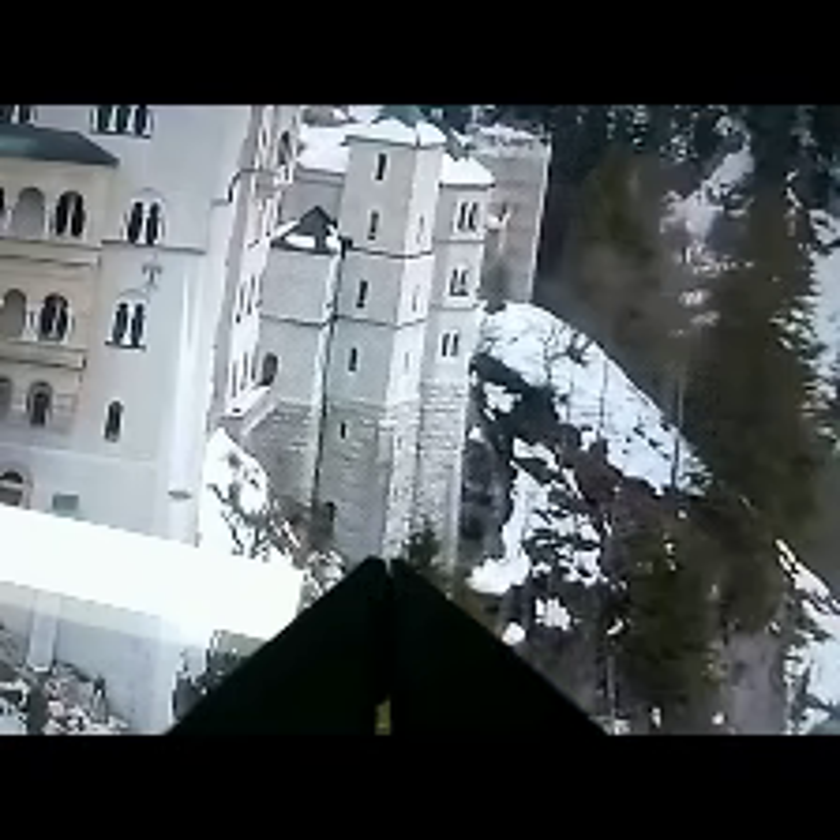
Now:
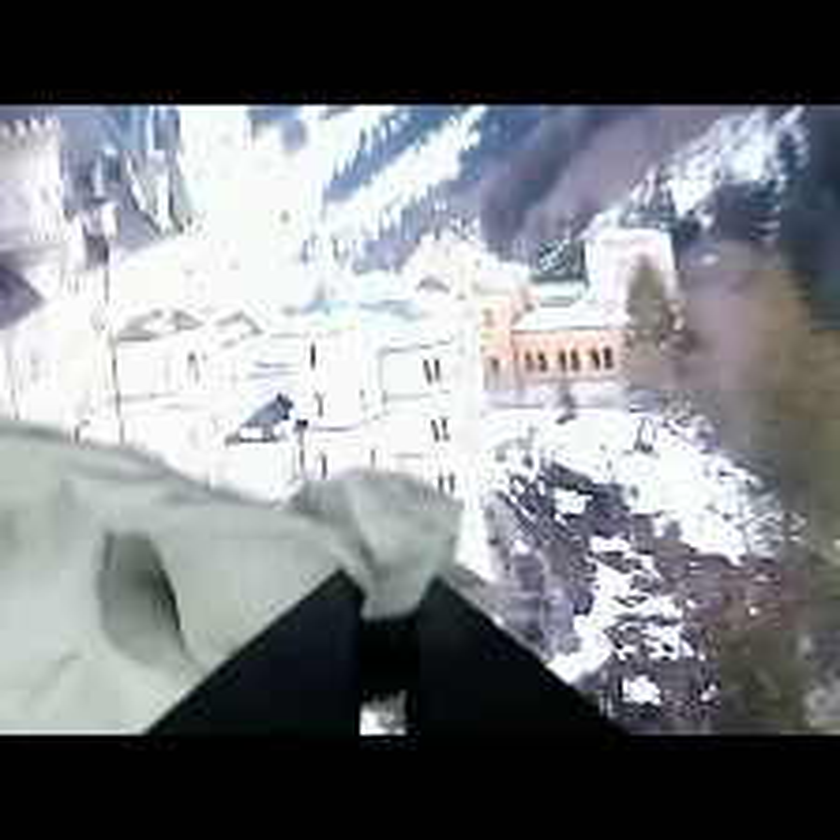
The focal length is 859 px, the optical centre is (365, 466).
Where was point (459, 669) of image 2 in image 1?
on the gripper
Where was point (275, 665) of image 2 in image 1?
on the gripper
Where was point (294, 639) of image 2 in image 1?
on the gripper
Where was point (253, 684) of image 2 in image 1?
on the gripper
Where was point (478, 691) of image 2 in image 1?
on the gripper
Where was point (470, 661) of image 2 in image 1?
on the gripper
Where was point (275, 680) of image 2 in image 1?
on the gripper
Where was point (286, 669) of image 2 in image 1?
on the gripper
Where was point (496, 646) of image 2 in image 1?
on the gripper
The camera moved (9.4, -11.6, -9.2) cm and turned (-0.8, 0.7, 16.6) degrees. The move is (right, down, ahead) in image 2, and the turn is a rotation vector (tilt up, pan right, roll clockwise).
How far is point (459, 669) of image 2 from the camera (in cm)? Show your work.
In image 1: it moves with the camera, so can't triangulate
Estimated depth ≈ 11.7 cm
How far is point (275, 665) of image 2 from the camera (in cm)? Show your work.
In image 1: it moves with the camera, so can't triangulate
Estimated depth ≈ 11.5 cm
